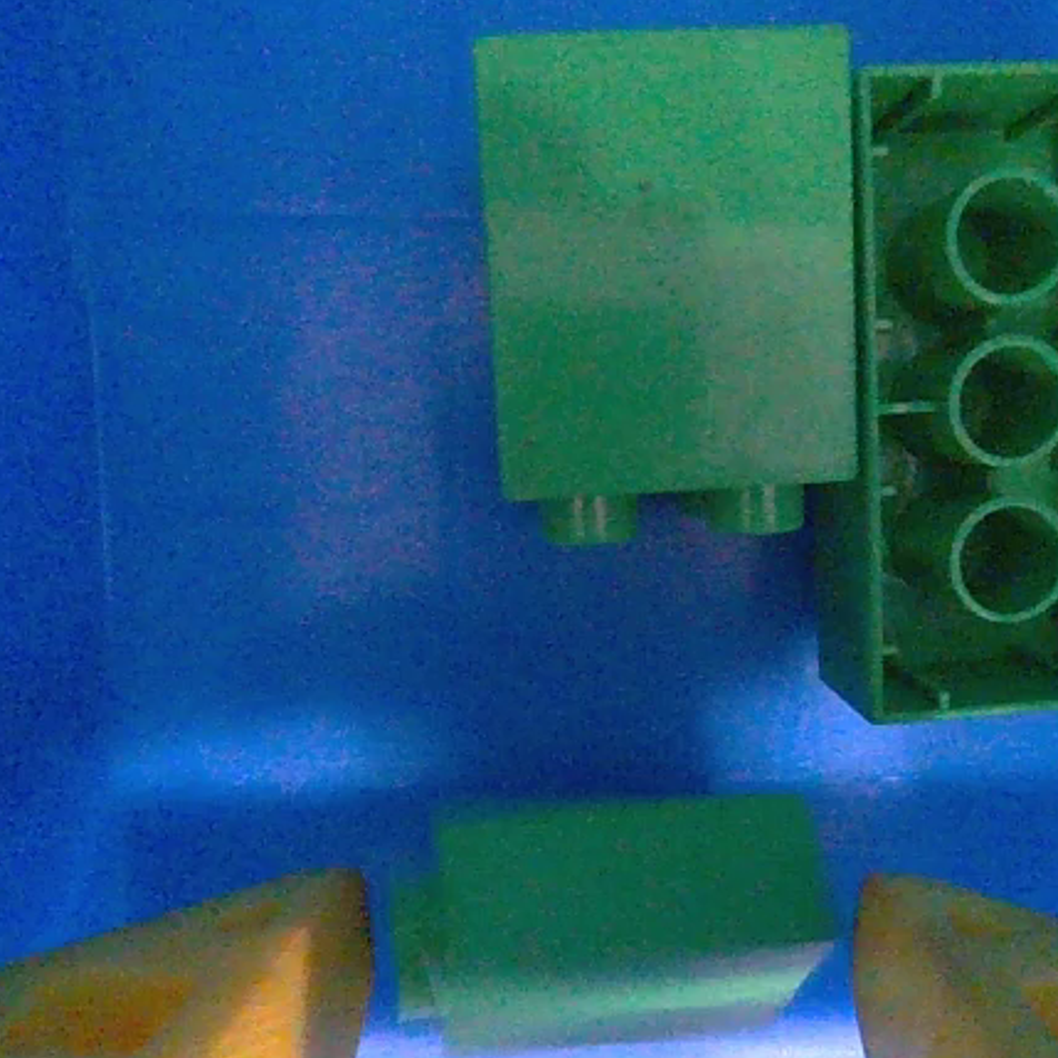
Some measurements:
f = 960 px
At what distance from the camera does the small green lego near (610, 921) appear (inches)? 3.6 in
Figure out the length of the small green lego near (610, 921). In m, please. 0.045 m
